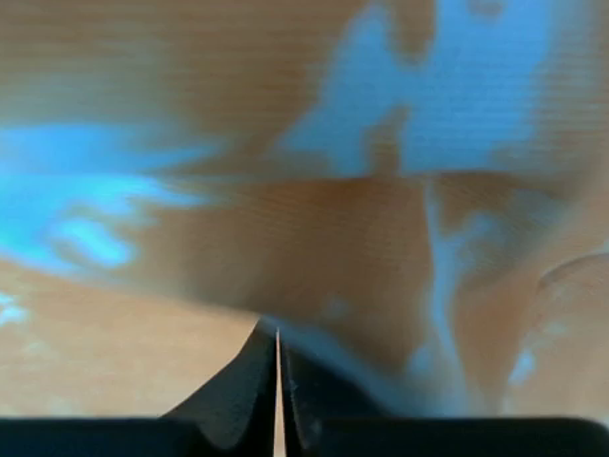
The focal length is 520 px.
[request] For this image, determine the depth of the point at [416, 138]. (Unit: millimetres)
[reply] 120 mm
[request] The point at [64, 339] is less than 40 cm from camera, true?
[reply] yes
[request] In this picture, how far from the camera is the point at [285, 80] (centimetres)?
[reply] 11.6 cm
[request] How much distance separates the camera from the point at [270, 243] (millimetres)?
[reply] 141 mm
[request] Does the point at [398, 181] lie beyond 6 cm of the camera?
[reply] yes
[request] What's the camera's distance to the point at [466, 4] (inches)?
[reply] 4.0 in
